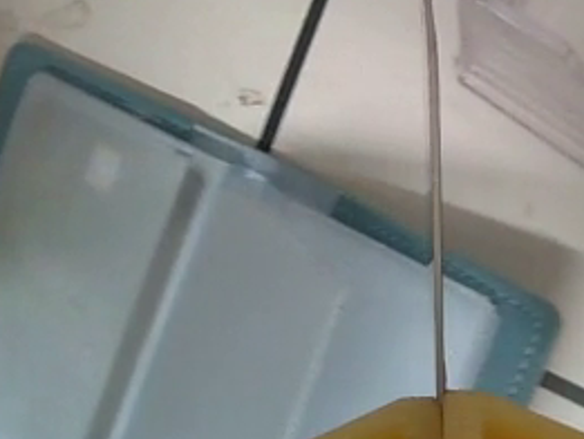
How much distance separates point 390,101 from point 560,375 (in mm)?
72

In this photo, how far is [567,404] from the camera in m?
0.19

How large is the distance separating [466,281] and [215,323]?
0.204 feet

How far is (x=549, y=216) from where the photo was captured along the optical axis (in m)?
0.19

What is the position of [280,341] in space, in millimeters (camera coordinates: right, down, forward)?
(-2, 28, 213)

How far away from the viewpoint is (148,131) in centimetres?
22.4

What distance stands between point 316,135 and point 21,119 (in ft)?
0.27

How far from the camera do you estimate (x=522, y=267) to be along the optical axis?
0.19 metres

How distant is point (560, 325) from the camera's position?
19.1 cm

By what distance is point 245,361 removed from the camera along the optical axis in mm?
217

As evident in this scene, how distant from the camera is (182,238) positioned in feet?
0.73

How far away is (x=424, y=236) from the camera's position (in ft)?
0.66

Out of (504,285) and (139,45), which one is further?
(139,45)

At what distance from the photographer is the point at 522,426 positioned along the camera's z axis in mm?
81

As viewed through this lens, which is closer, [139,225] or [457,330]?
[457,330]

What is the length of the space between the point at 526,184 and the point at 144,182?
3.70 inches

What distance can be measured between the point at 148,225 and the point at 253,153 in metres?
0.03

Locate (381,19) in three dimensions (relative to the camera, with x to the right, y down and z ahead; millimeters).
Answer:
(21, -46, 200)

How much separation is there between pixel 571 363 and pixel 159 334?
3.91 inches

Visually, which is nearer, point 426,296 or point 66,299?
point 426,296

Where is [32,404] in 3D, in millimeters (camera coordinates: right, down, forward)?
(-65, 46, 243)
